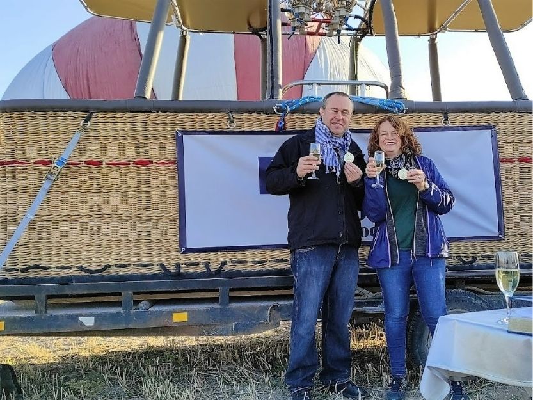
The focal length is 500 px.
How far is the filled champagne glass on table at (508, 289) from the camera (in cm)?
199.6
